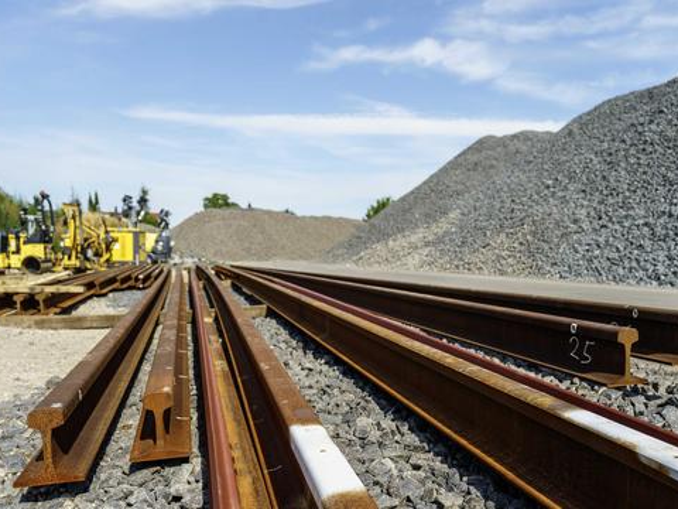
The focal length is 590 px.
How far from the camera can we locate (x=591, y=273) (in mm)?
15855

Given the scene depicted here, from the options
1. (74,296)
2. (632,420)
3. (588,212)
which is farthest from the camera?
(588,212)

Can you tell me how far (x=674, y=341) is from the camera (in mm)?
4669

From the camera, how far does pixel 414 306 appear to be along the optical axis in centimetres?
790

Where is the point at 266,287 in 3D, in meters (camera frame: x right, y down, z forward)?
(-1.44, 0.66, 11.65)

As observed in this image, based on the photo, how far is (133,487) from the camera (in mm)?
2838

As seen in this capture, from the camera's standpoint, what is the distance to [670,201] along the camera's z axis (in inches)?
694

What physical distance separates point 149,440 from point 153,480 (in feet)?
1.04

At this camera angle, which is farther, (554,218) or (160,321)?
(554,218)

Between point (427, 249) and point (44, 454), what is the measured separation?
25.1 metres

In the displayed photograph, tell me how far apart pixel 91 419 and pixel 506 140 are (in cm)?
4816

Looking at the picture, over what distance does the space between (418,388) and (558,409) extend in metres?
1.52

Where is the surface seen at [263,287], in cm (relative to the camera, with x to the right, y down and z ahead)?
(-155, 68, 1202)

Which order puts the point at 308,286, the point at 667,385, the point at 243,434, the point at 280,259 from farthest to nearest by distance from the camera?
1. the point at 280,259
2. the point at 308,286
3. the point at 667,385
4. the point at 243,434

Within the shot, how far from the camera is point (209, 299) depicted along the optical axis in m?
11.6

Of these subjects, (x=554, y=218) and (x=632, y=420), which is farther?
(x=554, y=218)

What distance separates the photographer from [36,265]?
70.8 ft

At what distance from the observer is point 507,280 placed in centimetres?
1597

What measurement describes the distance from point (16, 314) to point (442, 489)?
323 inches

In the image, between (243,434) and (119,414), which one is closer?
(243,434)

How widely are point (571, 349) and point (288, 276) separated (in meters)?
13.4

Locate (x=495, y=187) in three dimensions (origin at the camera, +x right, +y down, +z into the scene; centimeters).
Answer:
(861, -370, 3217)

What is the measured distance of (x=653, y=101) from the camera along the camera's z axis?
1063 inches
